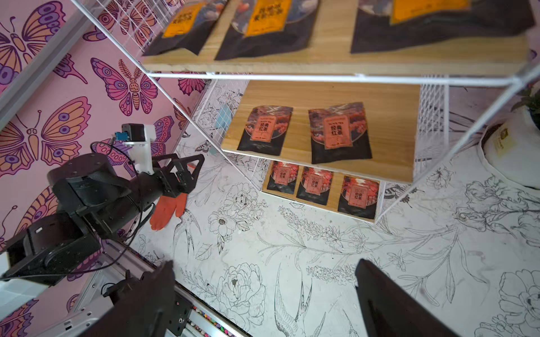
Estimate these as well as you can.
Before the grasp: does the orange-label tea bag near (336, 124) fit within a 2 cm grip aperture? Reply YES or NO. NO
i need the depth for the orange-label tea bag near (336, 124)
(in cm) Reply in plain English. The orange-label tea bag near (336, 124) appears at a camera distance of 28.6 cm.
